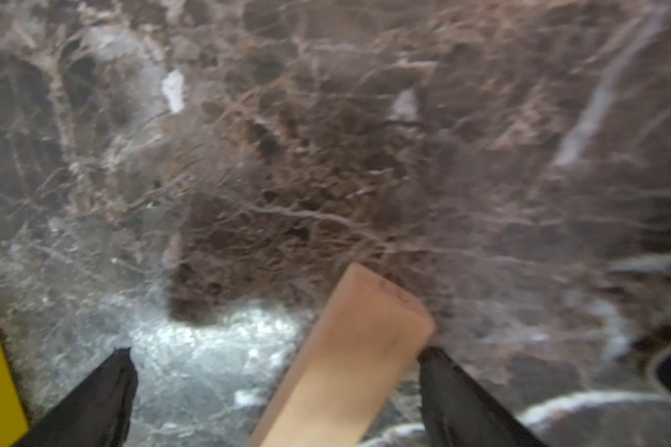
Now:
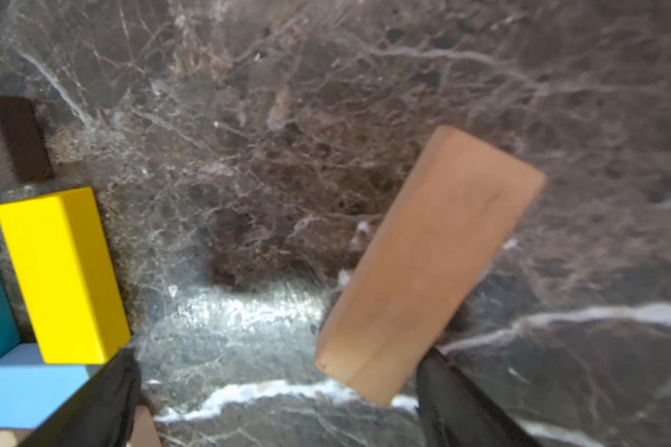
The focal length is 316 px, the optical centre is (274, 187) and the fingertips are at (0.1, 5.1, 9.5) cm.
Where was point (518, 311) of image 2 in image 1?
[386, 423]
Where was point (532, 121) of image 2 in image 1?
[384, 272]
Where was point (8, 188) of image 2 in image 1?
out of view
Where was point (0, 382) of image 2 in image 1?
out of view
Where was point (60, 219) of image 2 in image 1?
out of view
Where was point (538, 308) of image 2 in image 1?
[401, 420]
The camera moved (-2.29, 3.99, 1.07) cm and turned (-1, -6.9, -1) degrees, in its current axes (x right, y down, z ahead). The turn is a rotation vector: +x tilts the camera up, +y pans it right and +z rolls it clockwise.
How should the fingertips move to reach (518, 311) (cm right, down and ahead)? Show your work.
In image 1: (386, 423)
Lens distortion: small, but non-square pixels can throw off triangulation
Depth by eye ~ 9.3 cm
Right of the camera ~ 7.2 cm
Down from the camera ~ 3.4 cm
Offset = (right, down, depth) - fingertips = (7.2, 3.4, 9.3) - (0.1, 5.1, 9.5) = (7.1, -1.7, -0.2) cm
Between the fingers? no
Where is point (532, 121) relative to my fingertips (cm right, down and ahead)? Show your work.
In image 1: (384, 272)
Lens distortion: small
Without the rotation = (384, 272) rotated by (1, 6.9, 1) degrees = (427, 273)
Shift in y = 273 - 121 = 152 px
Pixels from centre = 273 - 187 = 86 px
Depth = (focal length * move down - pixels from centre * move ahead) / shift = (316 * 3.99 - 86 * 1.07) / 152 = (1260.84 - 92.02) / 152 = 1168.82 / 152 = 7.7 cm
Right of the camera = (x - centre x) * depth / focal length = (532 - 274) * 7.7 / 316 = 6.3 cm
Down from the camera = (y - centre y) * depth / focal length = (121 - 187) * 7.7 / 316 = -1.6 cm
Offset = (right, down, depth) - fingertips = (6.3, -1.6, 7.7) - (0.1, 5.1, 9.5) = (6.2, -6.7, -1.8) cm
Between the fingers? no
